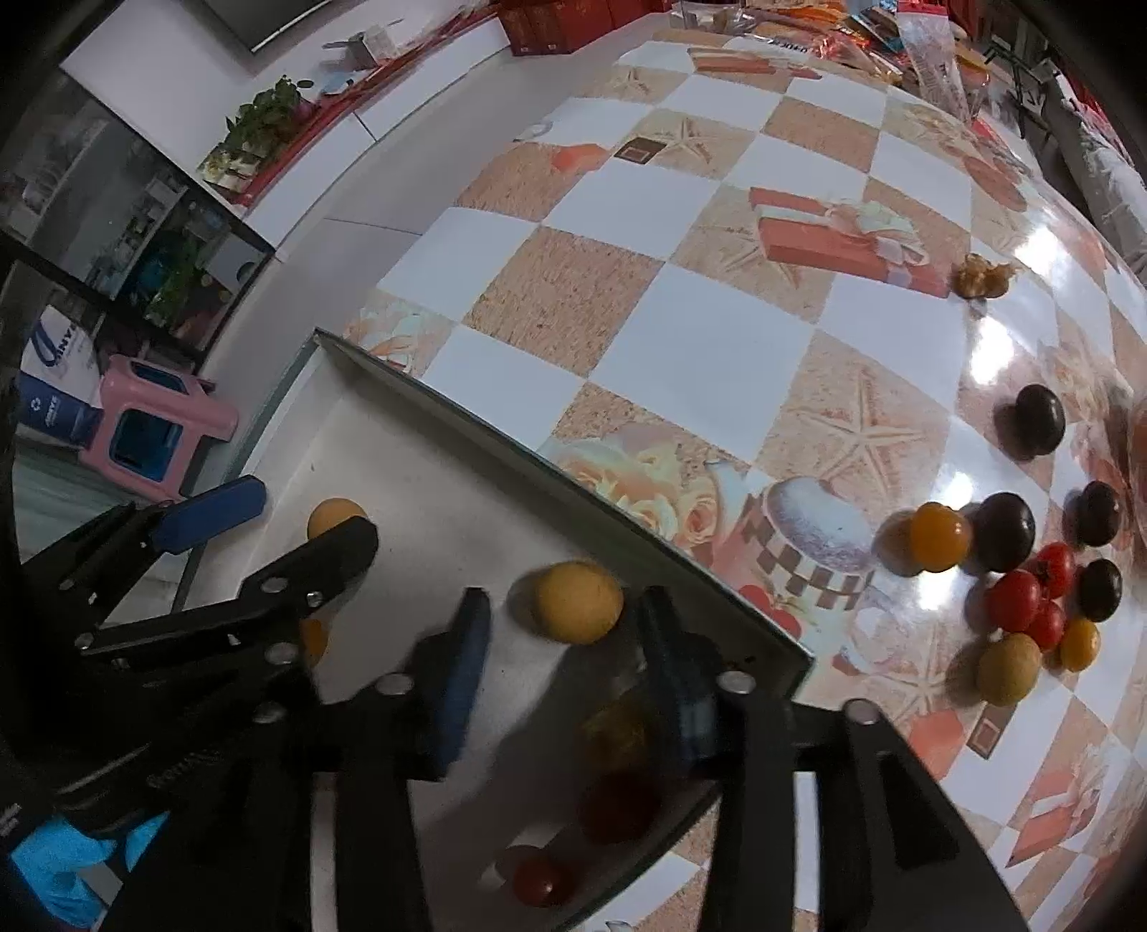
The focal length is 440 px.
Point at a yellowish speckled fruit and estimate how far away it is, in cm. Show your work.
Location: (579, 600)
Opposite edges: (535, 595), (621, 611)
Apparent size = sqrt((621 - 535)**2 + (611 - 595)**2) = 87 px
Actual size ~ 2.5 cm
Depth = focal length * actual size / apparent size = 440 * 2.5 / 87 = 12.6 cm
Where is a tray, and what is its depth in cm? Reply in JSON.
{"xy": [464, 506], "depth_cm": 15.5}
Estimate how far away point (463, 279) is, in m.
0.19
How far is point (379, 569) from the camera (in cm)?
15.8
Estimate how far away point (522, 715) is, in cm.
13.2
